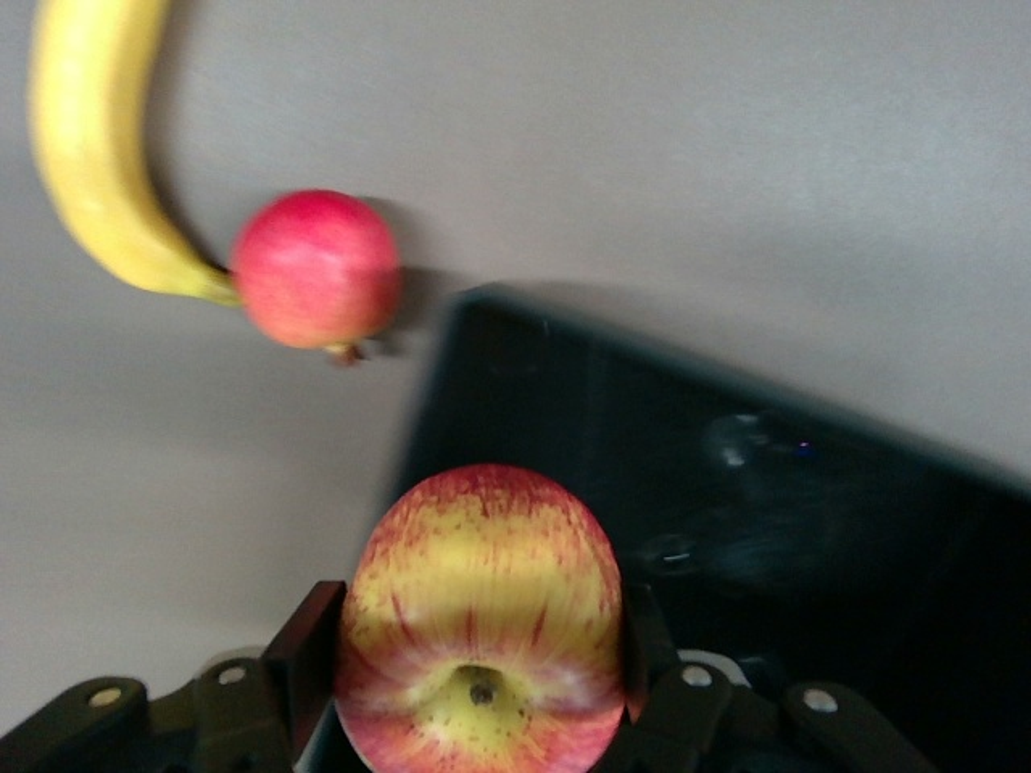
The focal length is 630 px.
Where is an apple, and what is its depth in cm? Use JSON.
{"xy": [485, 582], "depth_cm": 12.8}
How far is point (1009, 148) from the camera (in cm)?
32.9
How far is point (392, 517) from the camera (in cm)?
14.6
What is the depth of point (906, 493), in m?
0.397
